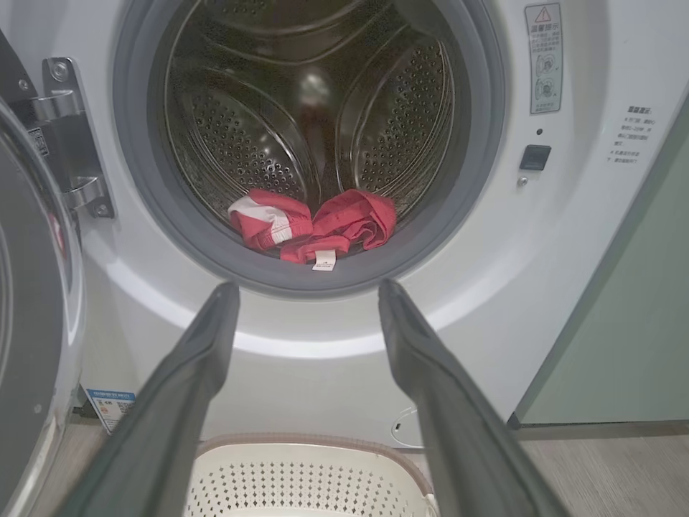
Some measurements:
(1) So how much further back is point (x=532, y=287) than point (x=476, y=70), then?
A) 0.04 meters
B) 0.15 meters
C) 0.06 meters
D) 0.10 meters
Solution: D
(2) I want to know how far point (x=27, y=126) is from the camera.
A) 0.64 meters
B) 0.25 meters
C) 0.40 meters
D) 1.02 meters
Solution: B
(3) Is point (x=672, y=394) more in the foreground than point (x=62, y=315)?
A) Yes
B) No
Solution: B
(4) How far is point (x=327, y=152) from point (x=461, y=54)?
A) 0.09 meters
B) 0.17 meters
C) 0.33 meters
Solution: B
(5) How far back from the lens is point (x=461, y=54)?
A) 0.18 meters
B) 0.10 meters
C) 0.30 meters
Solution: C
